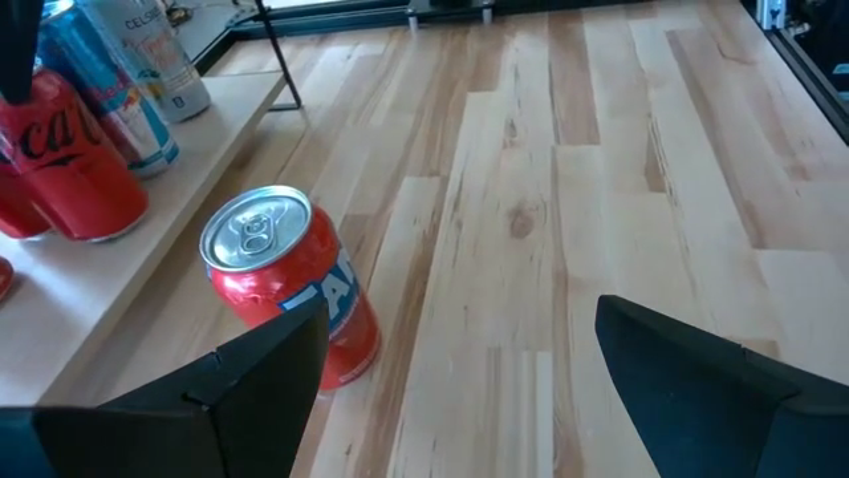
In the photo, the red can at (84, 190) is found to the left of the gripper.
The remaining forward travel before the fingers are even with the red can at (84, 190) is 202 mm.
